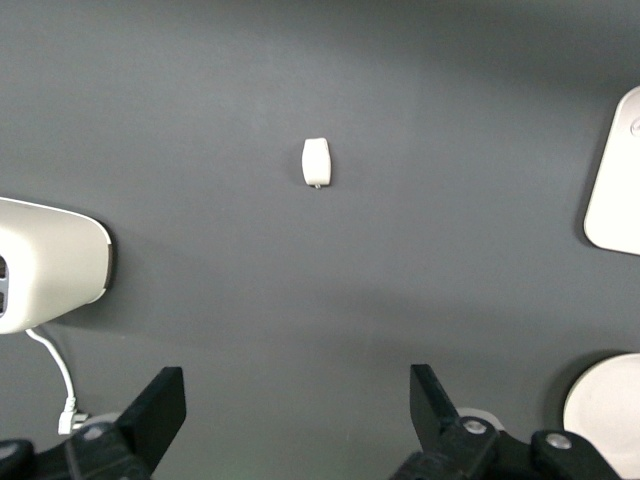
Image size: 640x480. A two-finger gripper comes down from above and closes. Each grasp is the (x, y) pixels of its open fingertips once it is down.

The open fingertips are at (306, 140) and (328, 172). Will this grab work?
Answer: No

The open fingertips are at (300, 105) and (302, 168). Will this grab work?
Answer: No

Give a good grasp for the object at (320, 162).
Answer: [[297, 163], [337, 162]]

